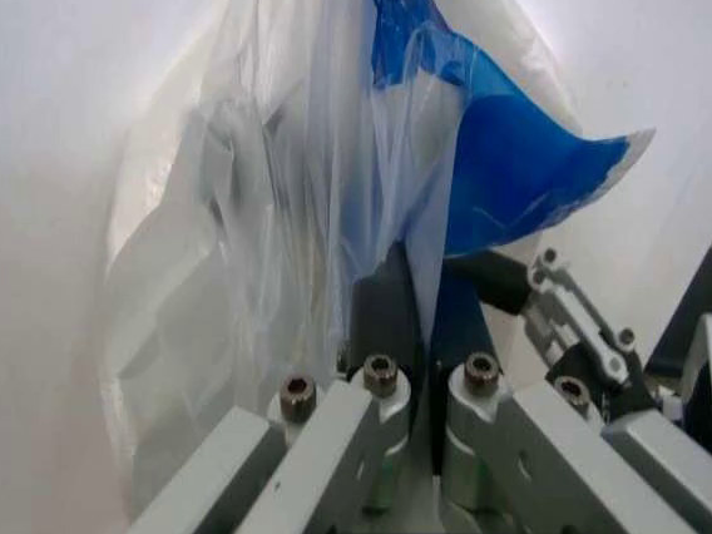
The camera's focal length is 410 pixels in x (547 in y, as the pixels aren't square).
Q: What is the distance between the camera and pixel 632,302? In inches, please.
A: 20.0 inches.
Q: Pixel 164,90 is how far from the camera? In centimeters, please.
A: 22.9 centimeters.
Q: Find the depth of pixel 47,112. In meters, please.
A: 0.225 meters.
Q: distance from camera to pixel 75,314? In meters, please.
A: 0.280 meters.
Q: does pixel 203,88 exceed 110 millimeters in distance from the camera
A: Yes.
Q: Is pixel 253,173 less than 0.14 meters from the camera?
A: No.
